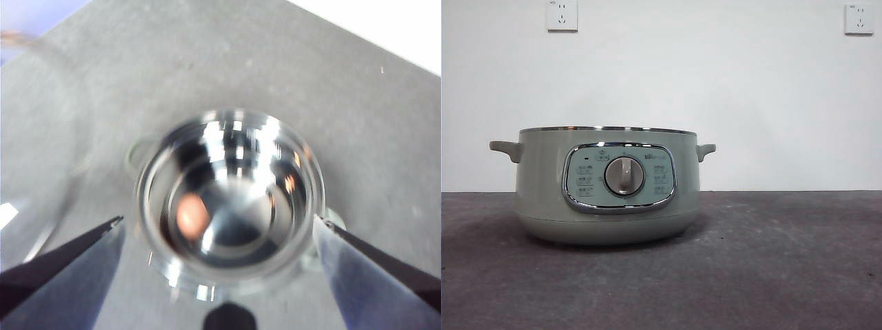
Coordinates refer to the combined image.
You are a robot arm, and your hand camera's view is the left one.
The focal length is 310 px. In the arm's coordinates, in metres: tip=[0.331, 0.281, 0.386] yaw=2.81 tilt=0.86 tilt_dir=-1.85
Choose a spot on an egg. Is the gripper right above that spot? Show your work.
Egg: pixel (192, 214)
Spot straight below the gripper: (233, 289)
Error right in the image ≈ -0.059 m
Error up in the image ≈ 0.103 m
Image right, in the arm's axes = (cos(yaw), sin(yaw)) = (cos(2.81), sin(2.81)) = (-0.946, 0.326)
Image up, in the arm's axes = (-sin(yaw), cos(yaw)) = (-0.326, -0.946)
Move = error right * image right + error up * image up = -0.059 * (-0.946, 0.326) + 0.103 * (-0.326, -0.946) = (0.022, -0.117) m
Target = tip + move = (0.331, 0.281) + (0.022, -0.117) = (0.353, 0.164) m
Distance to move = sqrt(0.022^2 + (-0.117)^2) = 0.119 m
Lined up (within 0.02 m)? 0.119 >= 0.02, so no
